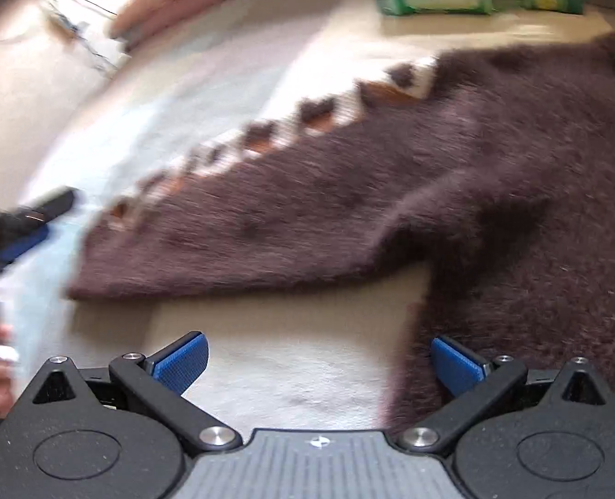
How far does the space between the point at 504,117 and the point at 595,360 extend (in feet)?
0.418

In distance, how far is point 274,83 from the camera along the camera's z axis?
0.286 m

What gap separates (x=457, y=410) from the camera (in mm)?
63

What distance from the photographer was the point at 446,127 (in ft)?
0.543

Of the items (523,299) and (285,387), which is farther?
(285,387)

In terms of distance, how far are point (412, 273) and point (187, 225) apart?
0.139 meters

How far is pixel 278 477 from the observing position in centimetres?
4.6

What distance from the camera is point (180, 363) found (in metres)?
0.105

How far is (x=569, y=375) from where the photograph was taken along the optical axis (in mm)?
65

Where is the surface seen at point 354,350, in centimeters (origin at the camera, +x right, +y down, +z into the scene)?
(2.0, 4.3, 14.4)

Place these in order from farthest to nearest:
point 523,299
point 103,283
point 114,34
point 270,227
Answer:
point 114,34 > point 103,283 > point 270,227 > point 523,299

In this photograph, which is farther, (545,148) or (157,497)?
(545,148)

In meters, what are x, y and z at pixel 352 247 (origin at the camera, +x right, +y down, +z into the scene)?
(0.020, -0.001, 0.156)

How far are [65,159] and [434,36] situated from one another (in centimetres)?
63.0

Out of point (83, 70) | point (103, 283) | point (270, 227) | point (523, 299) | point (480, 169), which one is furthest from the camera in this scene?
point (83, 70)

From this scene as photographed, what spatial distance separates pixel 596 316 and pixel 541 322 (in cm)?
2.5

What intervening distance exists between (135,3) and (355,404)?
1.138m

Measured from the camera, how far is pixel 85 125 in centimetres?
56.9

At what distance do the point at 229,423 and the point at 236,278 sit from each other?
0.242 ft

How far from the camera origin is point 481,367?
0.086 metres

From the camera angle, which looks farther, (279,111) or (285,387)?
(279,111)

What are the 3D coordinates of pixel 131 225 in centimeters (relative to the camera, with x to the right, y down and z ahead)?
(-13.7, -1.9, 24.3)

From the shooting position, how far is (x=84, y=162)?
441 mm
